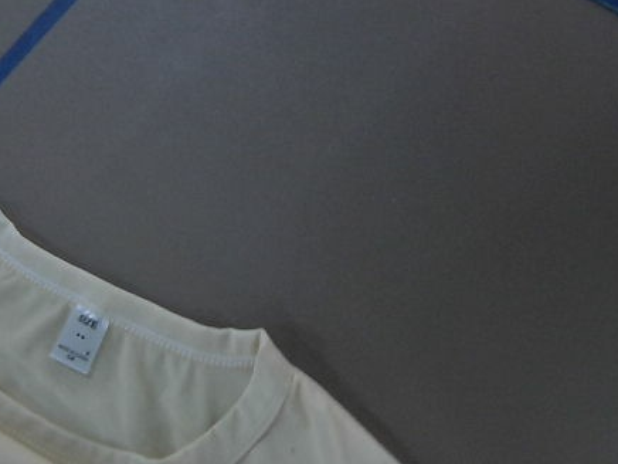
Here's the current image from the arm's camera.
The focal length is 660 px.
the surface at (571, 346) distance from viewpoint: 27.4cm
viewer distance to the surface at (591, 324): 27.5cm
d(the surface at (352, 335), the surface at (401, 351)): 2.2cm
depth of the surface at (278, 152): 30.3cm
the surface at (278, 152) / the surface at (554, 380) distance: 15.4cm
the surface at (554, 380) depth: 27.2cm
